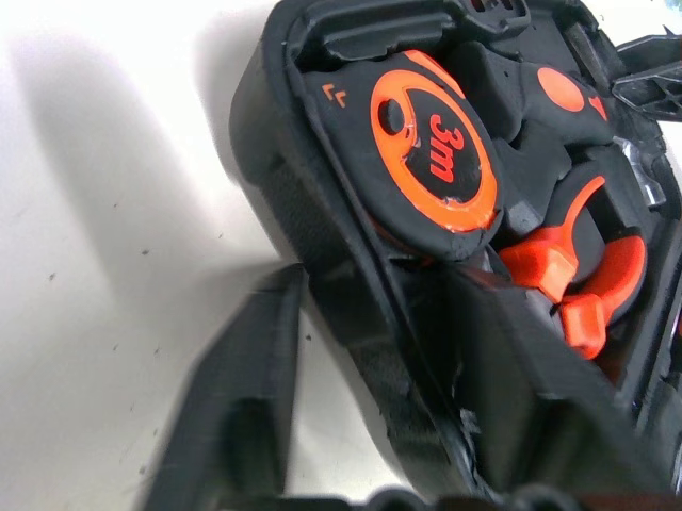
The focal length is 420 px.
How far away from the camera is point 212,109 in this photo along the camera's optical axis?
104 mm

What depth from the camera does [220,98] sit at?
106 mm

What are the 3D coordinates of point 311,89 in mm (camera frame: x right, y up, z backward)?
(-6, 36, -90)

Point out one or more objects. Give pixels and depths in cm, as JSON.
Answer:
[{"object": "tape measure", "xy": [431, 139], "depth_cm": 10.5}, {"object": "wall", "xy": [352, 320], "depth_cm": 9.7}]

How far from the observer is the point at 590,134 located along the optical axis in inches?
6.47

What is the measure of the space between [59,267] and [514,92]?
0.452ft

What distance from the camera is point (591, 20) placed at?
202 mm

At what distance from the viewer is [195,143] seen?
10.0 cm

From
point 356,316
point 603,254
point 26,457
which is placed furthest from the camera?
point 603,254

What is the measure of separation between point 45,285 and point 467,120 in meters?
0.107

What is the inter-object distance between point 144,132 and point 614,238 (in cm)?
16.5

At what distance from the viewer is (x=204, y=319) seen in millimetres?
90

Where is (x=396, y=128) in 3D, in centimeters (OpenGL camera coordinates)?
(1.3, 3.0, -9.7)

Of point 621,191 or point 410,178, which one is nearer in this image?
point 410,178

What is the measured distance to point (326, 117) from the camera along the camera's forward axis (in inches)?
3.55

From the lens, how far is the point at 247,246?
0.328 ft

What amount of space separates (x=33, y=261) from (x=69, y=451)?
0.116ft
